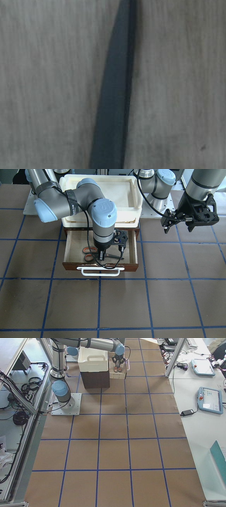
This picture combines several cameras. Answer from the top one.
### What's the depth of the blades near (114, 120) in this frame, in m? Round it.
Approx. 0.14 m.

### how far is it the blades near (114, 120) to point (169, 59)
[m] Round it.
Approx. 0.03 m.

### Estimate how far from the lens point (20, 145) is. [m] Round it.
Approx. 0.14 m.

